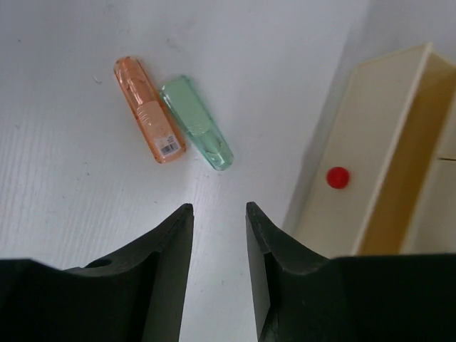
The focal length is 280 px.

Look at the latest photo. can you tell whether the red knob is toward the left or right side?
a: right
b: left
a
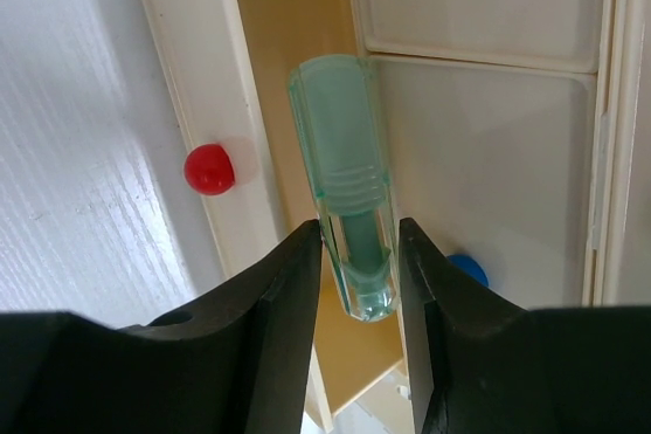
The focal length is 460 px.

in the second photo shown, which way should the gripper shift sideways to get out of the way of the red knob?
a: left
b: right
b
